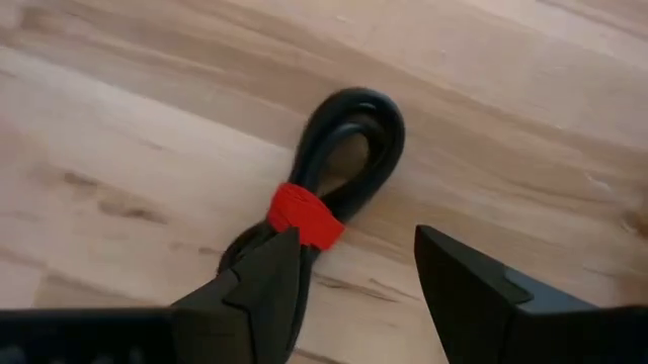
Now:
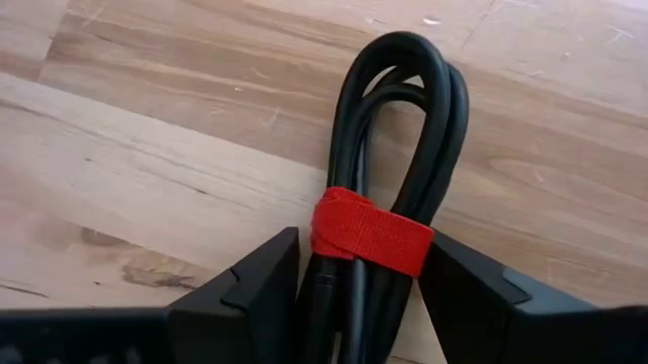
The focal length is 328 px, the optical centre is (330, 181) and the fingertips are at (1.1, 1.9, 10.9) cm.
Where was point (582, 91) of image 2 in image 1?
[451, 82]
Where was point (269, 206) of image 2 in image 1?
[216, 162]
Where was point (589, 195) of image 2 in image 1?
[446, 162]
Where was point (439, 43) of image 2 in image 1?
[349, 38]
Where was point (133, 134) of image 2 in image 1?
[101, 100]
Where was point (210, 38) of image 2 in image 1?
[161, 21]
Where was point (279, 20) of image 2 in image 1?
[220, 9]
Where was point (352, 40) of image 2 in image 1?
[280, 30]
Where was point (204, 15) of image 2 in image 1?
[157, 0]
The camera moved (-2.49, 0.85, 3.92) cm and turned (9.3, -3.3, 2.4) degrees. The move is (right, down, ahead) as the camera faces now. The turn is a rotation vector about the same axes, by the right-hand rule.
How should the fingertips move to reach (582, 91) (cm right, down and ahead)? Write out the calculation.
In image 1: (451, 82)
Lens distortion: small
Corrected for the turn = (451, 82) rotated by (-9.3, 3.3, -2.4) degrees = (465, 131)
Shift in x = 465 - 582 = -117 px
Pixels from centre = 465 - 330 = 135 px
Depth = (focal length · move right - pixels from centre · move ahead) / shift = (328 · (-2.49) - 135 · 3.92) / (-117) = (-816.72 - 529.2) / (-117) = -1345.92 / (-117) = 11.5 cm
Right of the camera ≈ 9.0 cm
Down from the camera ≈ -3.2 cm
From the fingertips = (right, down, depth) - fingertips = (9.0, -3.2, 11.5) - (1.1, 1.9, 10.9) = (7.9, -5.1, 0.6) cm
Between the fingers? no
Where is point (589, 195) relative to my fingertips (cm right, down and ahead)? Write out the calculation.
In image 1: (446, 162)
Lens distortion: small
Corrected for the turn = (446, 162) rotated by (-9.3, 3.3, -2.4) degrees = (468, 210)
Shift in x = 468 - 589 = -121 px
Pixels from centre = 468 - 330 = 138 px
Depth = (focal length · move right - pixels from centre · move ahead) / shift = (328 · (-2.49) - 138 · 3.92) / (-121) = (-816.72 - 540.96) / (-121) = -1357.68 / (-121) = 11.2 cm
Right of the camera ≈ 9.0 cm
Down from the camera ≈ 0.5 cm
From the fingertips = (right, down, depth) - fingertips = (9.0, 0.5, 11.2) - (1.1, 1.9, 10.9) = (7.9, -1.4, 0.3) cm
Between the fingers? no
